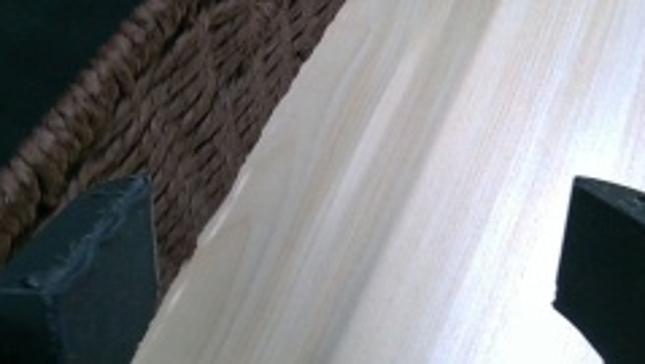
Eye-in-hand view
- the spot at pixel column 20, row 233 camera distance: 11.8 cm
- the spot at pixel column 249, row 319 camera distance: 22.0 cm
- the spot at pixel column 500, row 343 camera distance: 21.7 cm
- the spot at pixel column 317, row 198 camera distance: 24.2 cm
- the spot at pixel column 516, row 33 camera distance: 27.9 cm
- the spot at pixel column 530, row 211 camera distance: 24.0 cm
